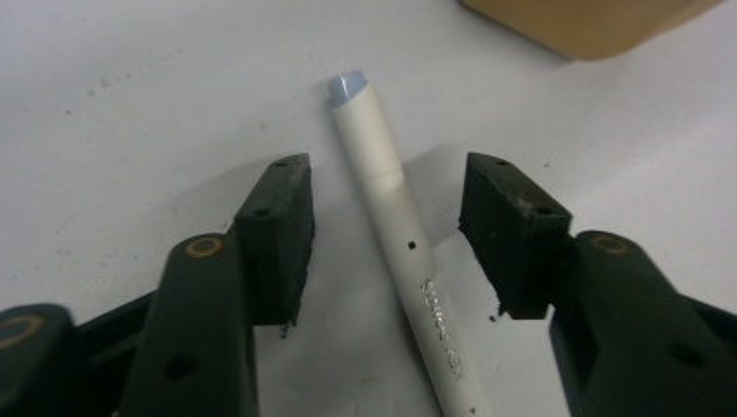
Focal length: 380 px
* **the point at (x=13, y=146) distance from viewpoint (m):** 0.095
* **viewer distance to the point at (x=671, y=68) (m):** 0.124
* **the white marker pen at (x=404, y=252) camera depth (m):** 0.101
* **estimated depth of the point at (x=265, y=351) (m):** 0.104
* **estimated 3D distance, the point at (x=265, y=351) to the white marker pen at (x=404, y=252) (m):** 0.047
* **depth reading for the point at (x=485, y=291) (m):** 0.114
